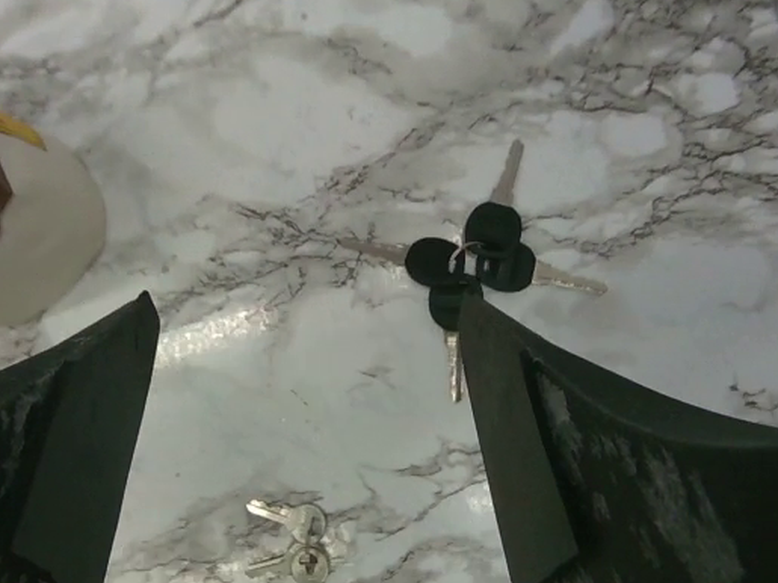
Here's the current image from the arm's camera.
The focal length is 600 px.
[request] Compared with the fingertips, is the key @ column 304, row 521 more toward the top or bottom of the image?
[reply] Bottom.
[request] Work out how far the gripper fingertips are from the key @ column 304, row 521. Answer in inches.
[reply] ~7.5 inches.
